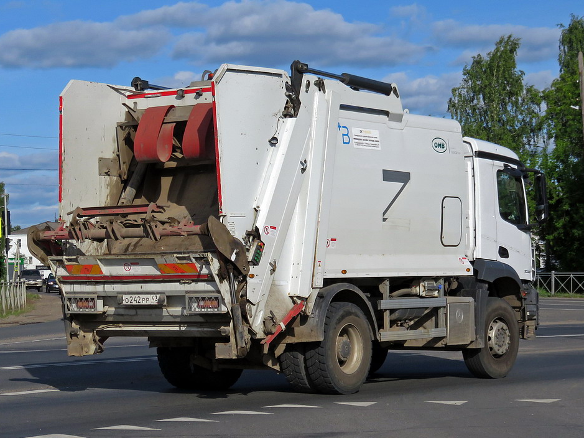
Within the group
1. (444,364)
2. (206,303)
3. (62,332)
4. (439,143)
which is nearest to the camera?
(206,303)

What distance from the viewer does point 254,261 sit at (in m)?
9.24

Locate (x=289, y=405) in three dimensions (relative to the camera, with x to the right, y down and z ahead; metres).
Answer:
(-0.03, 1.87, 9.58)

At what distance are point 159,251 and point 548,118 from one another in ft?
151

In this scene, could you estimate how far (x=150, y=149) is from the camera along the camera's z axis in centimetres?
1009

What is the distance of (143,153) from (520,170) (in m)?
6.01

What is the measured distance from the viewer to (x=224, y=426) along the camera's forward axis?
27.1 ft

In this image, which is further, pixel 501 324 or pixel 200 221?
pixel 501 324

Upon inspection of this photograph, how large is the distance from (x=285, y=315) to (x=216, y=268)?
0.94 meters

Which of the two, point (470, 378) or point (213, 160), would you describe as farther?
point (470, 378)

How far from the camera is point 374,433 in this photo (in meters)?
7.82

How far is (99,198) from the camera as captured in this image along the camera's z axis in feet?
34.0

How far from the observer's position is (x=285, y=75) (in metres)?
9.85

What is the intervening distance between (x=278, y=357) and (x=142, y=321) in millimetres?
1499

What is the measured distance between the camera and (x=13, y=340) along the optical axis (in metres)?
21.6

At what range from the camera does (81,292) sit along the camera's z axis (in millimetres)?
10252

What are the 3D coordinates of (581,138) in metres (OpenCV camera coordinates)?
(14.91, -4.15, 49.11)

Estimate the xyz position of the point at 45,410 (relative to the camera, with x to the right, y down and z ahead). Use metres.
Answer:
(-2.47, 1.92, 9.52)

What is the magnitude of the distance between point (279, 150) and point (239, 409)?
261 cm

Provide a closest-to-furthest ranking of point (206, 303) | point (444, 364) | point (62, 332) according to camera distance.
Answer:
point (206, 303), point (444, 364), point (62, 332)

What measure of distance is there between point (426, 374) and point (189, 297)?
4.87 meters

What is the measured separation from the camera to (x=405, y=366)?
46.7 ft

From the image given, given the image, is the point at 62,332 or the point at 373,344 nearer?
the point at 373,344
